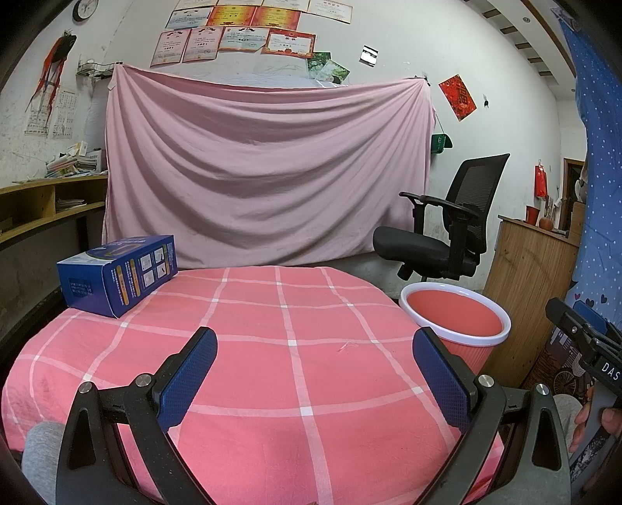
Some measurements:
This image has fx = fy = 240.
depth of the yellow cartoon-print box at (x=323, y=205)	Not in this picture
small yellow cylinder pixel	No small yellow cylinder visible
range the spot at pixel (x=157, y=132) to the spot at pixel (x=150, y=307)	104.8 cm
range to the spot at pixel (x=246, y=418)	15.5 cm
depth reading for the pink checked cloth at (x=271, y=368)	21.6 cm
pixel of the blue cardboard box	(x=116, y=280)
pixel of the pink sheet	(x=264, y=175)
